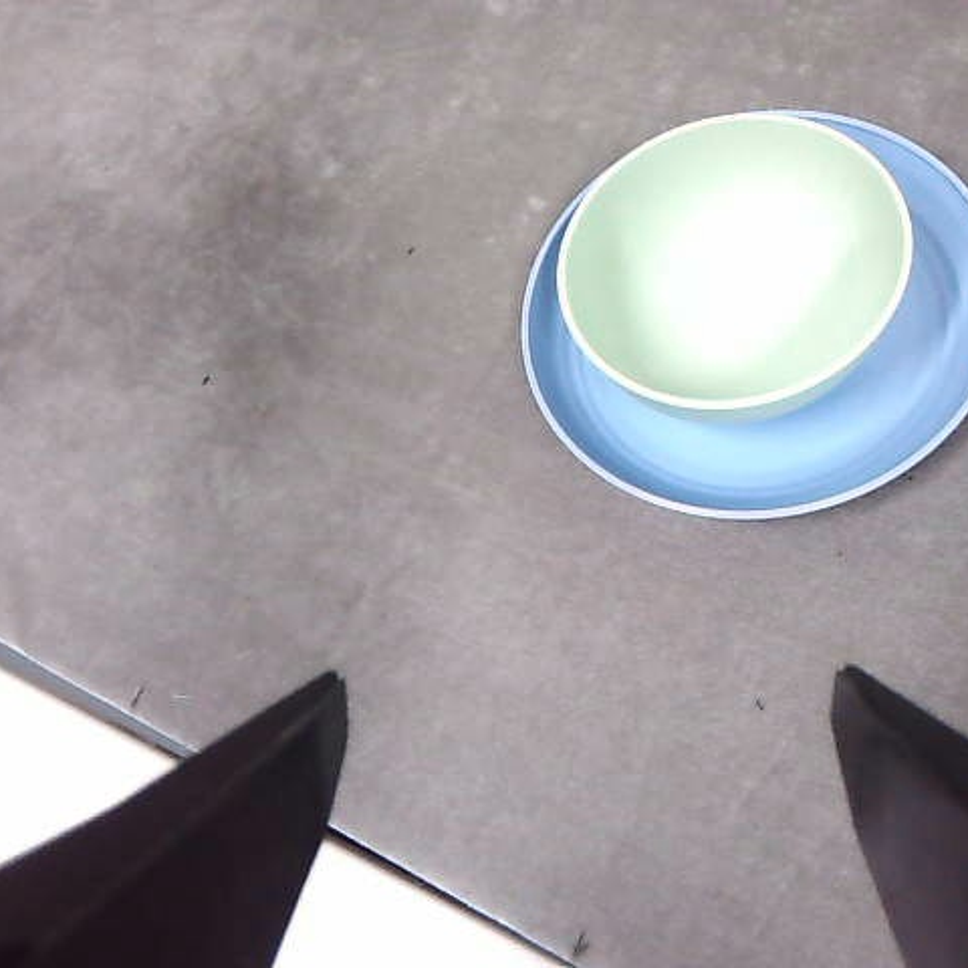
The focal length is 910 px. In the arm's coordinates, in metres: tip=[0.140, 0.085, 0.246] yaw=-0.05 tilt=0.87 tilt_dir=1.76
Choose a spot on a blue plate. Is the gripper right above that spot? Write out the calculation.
Blue plate: at (821, 454)
Where the gripper would land: (761, 851)
Offset right in the picture ≈ 0.037 m
Offset up in the picture ≈ 0.149 m
Picture right, in the arm's axes = (cos(yaw), sin(yaw)) = (cos(-0.05), sin(-0.05)) = (0.999, -0.050)
Picture up, in the arm's axes = (-sin(yaw), cos(yaw)) = (0.050, 0.999)
Move = offset right * picture right + offset up * picture up = 0.037 * (0.999, -0.050) + 0.149 * (0.050, 0.999) = (0.044, 0.147) m
New position = tip + move = (0.140, 0.085) + (0.044, 0.147) = (0.184, 0.232) m
Length of the move = sqrt(0.044^2 + 0.147^2) = 0.153 m
Lined up (within 0.02 m)? 0.153 >= 0.02, so no
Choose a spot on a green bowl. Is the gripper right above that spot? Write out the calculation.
Green bowl: at (737, 257)
Where the gripper would land: (761, 851)
Offset right in the picture ≈ 0.010 m (as if seen from straight overhead; perspective puts the point's pixel left of the landing spot)
Offset up in the picture ≈ 0.255 m
Picture right, in the arm's axes = (cos(yaw), sin(yaw)) = (cos(-0.05), sin(-0.05)) = (0.999, -0.050)
Picture up, in the arm's axes = (-sin(yaw), cos(yaw)) = (0.050, 0.999)
Move = offset right * picture right + offset up * picture up = 0.010 * (0.999, -0.050) + 0.255 * (0.050, 0.999) = (0.023, 0.254) m
New position = tip + move = (0.140, 0.085) + (0.023, 0.254) = (0.163, 0.339) m
Length of the move = sqrt(0.023^2 + 0.254^2) = 0.255 m
Lined up (within 0.02 m)? 0.255 >= 0.02, so no
